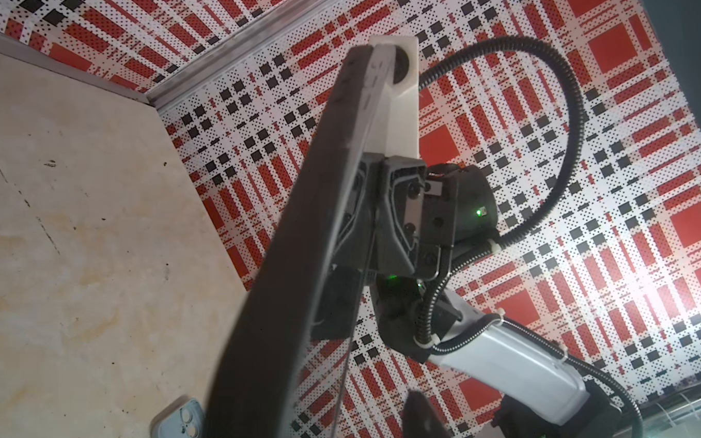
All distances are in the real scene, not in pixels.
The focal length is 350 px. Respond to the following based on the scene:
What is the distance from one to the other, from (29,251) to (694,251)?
1.057 m

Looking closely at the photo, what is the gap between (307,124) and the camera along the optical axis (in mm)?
735

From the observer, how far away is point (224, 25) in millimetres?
659

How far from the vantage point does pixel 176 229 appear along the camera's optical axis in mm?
578

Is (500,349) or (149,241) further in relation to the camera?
(149,241)

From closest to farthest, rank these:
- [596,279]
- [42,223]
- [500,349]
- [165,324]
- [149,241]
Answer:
[500,349] < [42,223] < [165,324] < [149,241] < [596,279]

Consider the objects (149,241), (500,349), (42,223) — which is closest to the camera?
(500,349)

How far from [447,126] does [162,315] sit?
593mm

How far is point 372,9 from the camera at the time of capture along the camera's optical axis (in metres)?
0.707

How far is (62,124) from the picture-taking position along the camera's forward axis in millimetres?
443

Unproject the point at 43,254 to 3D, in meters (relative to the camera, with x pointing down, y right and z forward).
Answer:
(0.033, -0.310, 0.344)

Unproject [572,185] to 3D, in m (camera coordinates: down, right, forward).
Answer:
(-0.064, 0.441, 0.707)

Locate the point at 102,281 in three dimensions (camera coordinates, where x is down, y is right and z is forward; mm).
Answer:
(67, -286, 395)

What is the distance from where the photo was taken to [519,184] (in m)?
0.714

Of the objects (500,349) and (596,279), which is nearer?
(500,349)

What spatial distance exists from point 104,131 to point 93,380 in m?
0.344

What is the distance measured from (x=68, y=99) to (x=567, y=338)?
3.156ft

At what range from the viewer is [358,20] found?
0.711 metres

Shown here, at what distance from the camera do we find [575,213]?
28.02 inches

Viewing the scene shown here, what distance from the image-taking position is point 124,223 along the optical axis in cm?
46.8

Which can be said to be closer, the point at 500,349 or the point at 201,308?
the point at 500,349

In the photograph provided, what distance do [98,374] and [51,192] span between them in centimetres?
19.7

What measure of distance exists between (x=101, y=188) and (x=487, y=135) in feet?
2.199
